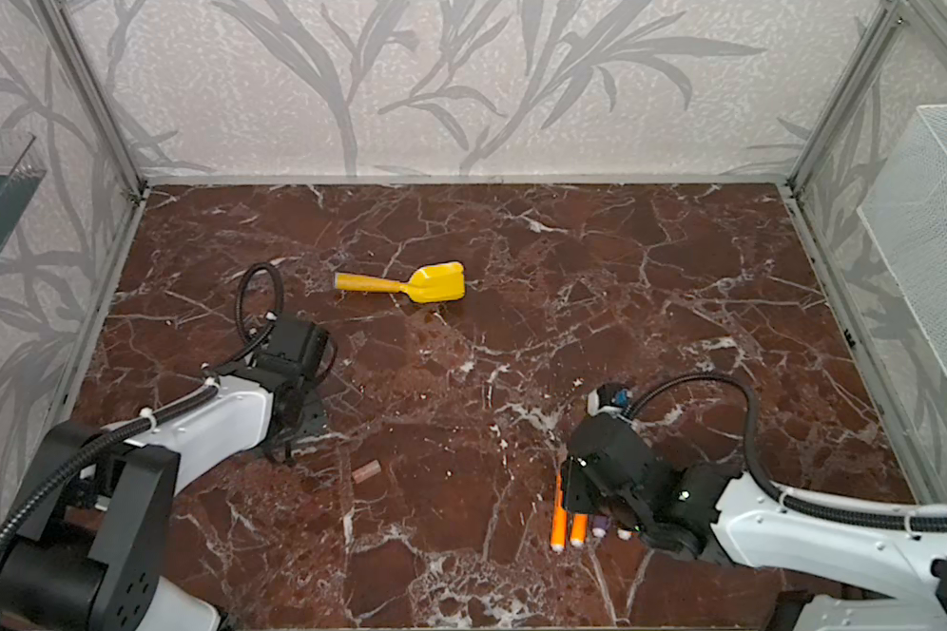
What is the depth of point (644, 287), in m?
1.09
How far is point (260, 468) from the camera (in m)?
0.91
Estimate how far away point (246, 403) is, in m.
0.63
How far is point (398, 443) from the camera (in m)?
0.93
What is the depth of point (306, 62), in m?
1.09
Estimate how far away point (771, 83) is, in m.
1.14
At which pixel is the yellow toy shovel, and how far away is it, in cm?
(436, 281), 110.2 cm
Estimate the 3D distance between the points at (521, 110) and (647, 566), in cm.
70.9
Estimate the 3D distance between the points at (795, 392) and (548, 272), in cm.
39.0
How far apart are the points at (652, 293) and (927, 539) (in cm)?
62.8
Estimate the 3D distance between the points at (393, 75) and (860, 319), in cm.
84.0
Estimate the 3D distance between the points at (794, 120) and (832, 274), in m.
0.27
